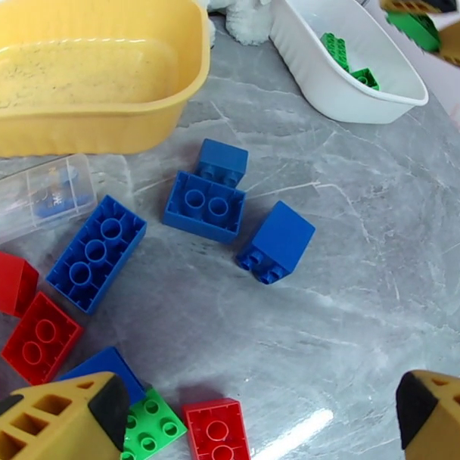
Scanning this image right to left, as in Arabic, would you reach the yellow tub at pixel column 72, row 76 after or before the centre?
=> after
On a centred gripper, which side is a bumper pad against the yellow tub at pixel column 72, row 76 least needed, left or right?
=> right
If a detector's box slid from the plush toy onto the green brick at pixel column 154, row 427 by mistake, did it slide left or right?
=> left
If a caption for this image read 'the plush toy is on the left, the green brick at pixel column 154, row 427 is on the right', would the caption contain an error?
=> yes
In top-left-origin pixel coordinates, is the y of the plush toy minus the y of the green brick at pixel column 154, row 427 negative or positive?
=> negative
